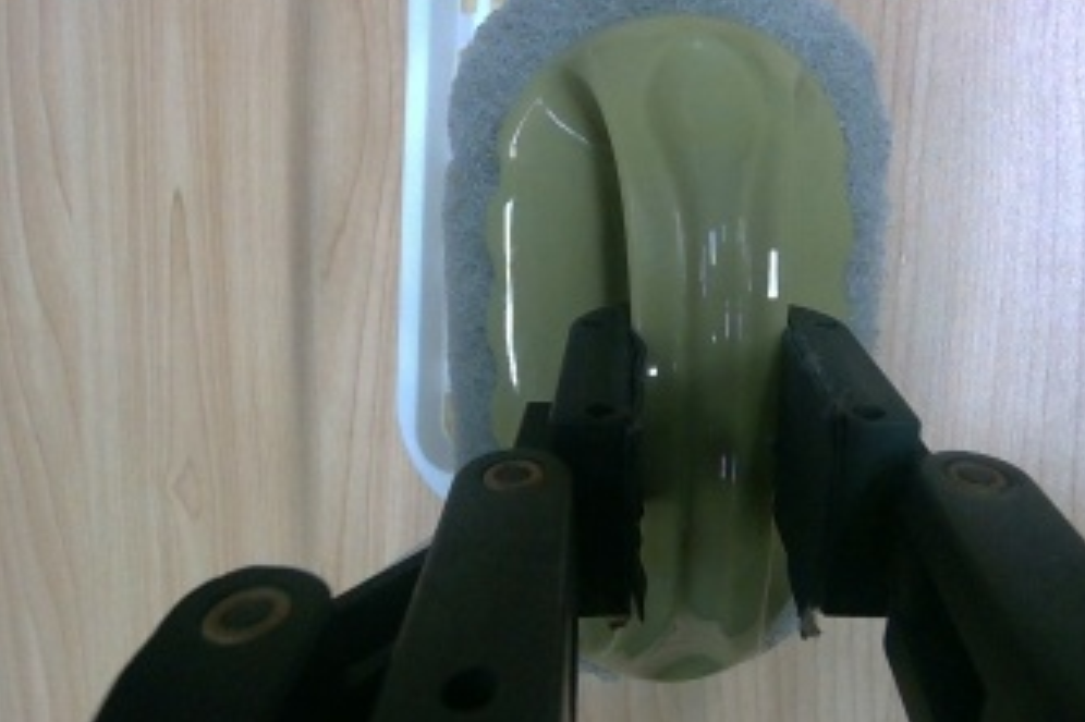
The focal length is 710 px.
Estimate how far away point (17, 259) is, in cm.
25.2
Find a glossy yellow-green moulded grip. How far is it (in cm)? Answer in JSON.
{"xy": [668, 210], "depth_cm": 9.5}
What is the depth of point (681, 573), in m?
0.10
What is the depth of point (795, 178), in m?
0.11
